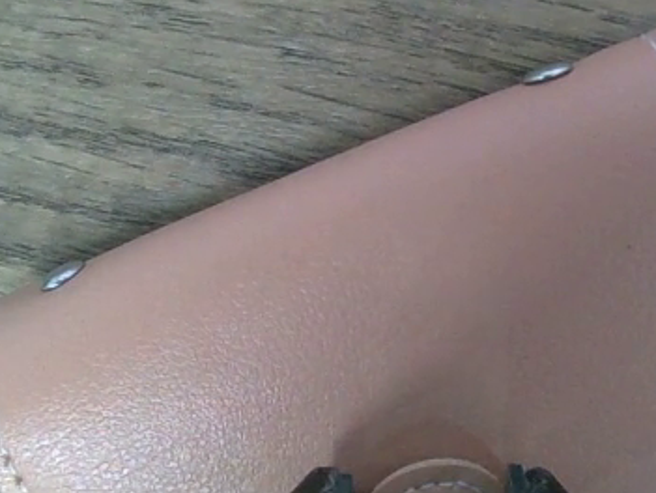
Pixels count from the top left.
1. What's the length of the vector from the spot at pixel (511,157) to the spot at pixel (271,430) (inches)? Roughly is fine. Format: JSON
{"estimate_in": 2}
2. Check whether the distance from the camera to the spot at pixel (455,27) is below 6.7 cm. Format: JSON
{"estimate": false}
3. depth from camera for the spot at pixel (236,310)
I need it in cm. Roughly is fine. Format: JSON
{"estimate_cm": 10}
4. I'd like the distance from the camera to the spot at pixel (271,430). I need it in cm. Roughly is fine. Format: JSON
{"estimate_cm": 10}
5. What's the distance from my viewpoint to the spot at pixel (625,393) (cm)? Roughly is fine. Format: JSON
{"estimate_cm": 9}
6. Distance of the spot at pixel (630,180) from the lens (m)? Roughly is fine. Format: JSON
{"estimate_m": 0.09}
